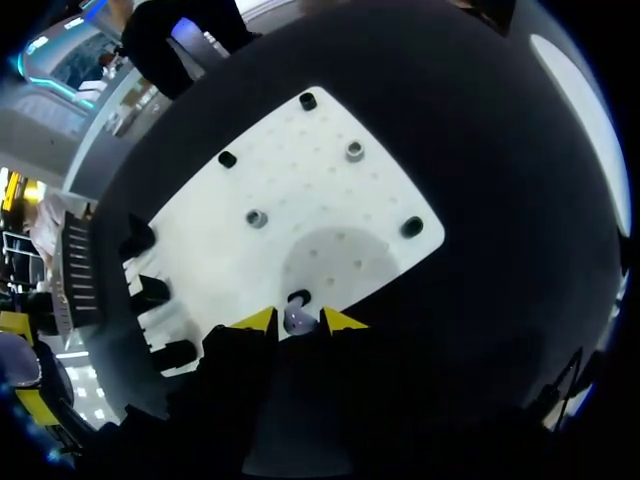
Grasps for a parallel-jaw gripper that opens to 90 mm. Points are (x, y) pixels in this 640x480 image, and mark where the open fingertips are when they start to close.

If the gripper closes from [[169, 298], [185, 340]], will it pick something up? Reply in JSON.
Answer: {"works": false, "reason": "finger_hits_object"}

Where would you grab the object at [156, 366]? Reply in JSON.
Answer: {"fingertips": [[167, 332], [190, 376]]}

